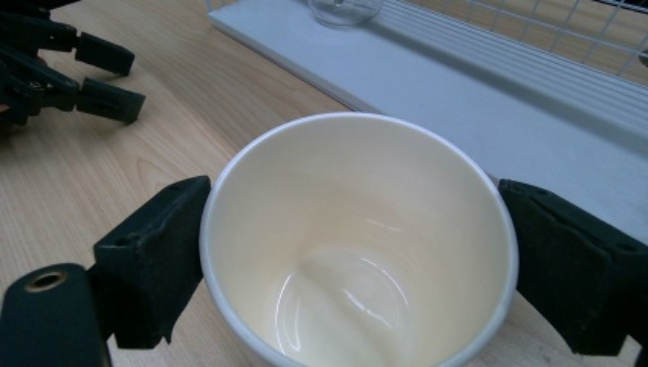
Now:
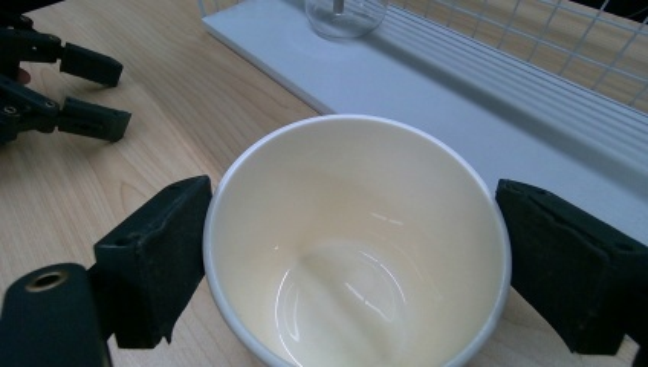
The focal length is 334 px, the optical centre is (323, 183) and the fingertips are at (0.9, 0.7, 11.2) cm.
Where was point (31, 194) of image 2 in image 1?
[50, 172]
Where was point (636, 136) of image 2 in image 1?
[627, 100]
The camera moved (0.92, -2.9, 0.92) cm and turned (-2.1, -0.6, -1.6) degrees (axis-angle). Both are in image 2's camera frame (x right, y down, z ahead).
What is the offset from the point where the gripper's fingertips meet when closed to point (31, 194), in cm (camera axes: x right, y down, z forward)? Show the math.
Same point in image 1: (50, 172)
Lens distortion: small
With the camera's turn undone = (50, 172) rotated by (2.1, 0.6, 1.6) degrees = (56, 152)
Shift in y = 152 - 194 = -42 px
Pixels from centre = 152 - 183 = -31 px
Depth = (focal length * move down - pixels from centre * move ahead) / shift = (334 * (-2.9) - (-31) * 0.92) / (-42) = (-968.6 - (-28.52)) / (-42) = -940.08 / (-42) = 22.4 cm
Right of the camera: about -19.8 cm
Down from the camera: about 0.8 cm
Offset = (right, down, depth) - fingertips = (-19.8, 0.8, 22.4) - (0.9, 0.7, 11.2) = (-20.7, 0.1, 11.2) cm
Between the fingers? no
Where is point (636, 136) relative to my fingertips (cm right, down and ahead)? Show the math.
Same point in image 1: (627, 100)
Lens distortion: small
With the camera's turn undone = (627, 100) rotated by (2.1, 0.6, 1.6) degrees = (639, 95)
Shift in y = 95 - 136 = -41 px
Pixels from centre = 95 - 183 = -88 px
Depth = (focal length * move down - pixels from centre * move ahead) / shift = (334 * (-2.9) - (-88) * 0.92) / (-41) = (-968.6 - (-80.96)) / (-41) = -887.64 / (-41) = 21.6 cm
Right of the camera: about 20.5 cm
Down from the camera: about -3.0 cm
Offset = (right, down, depth) - fingertips = (20.5, -3.0, 21.6) - (0.9, 0.7, 11.2) = (19.6, -3.7, 10.4) cm
Between the fingers? no
